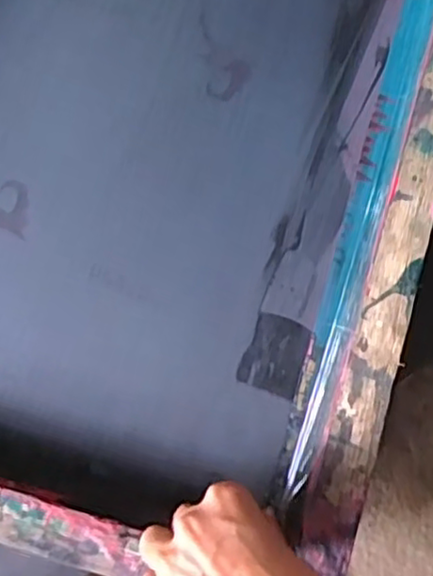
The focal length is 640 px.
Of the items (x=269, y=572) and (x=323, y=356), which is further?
(x=323, y=356)

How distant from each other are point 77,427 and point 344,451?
166 mm

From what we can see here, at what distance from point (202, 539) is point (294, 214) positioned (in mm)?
192

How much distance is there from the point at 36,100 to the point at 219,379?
0.724 feet

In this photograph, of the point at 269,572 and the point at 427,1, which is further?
the point at 427,1

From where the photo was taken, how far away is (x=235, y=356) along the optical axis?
0.42m

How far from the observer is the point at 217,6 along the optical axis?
418 mm

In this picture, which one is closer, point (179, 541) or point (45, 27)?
point (179, 541)

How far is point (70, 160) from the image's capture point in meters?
0.43

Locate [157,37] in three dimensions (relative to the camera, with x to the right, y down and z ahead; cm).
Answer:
(-4.1, -17.2, 42.2)

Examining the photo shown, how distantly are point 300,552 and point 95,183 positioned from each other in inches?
9.94

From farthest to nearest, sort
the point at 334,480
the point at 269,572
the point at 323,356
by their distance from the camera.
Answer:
the point at 323,356 → the point at 334,480 → the point at 269,572

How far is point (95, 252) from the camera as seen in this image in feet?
1.42

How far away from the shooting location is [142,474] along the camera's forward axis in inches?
16.64

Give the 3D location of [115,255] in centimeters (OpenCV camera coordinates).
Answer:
(-6.5, -2.4, 43.1)

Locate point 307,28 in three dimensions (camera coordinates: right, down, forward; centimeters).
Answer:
(6.1, -17.7, 40.9)

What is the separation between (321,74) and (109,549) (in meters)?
0.31

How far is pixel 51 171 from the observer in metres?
0.43

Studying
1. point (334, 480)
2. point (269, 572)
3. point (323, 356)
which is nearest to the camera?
point (269, 572)

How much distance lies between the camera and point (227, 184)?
1.378 ft

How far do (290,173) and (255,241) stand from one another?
1.96 inches

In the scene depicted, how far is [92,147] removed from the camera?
43.0cm

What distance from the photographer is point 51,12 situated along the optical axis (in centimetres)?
43.0
